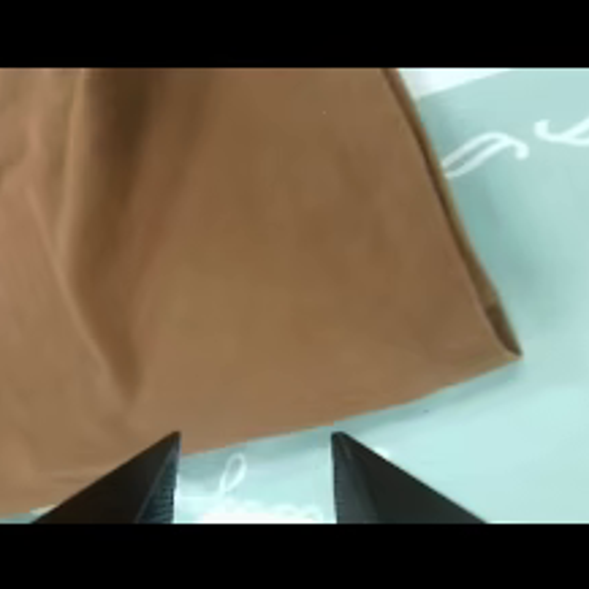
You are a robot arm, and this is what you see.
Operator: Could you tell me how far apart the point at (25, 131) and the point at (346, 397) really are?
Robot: about 187 mm
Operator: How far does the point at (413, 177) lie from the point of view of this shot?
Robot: about 196 mm
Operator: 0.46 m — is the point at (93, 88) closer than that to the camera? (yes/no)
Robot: yes
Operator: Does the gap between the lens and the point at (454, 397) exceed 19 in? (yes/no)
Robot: no
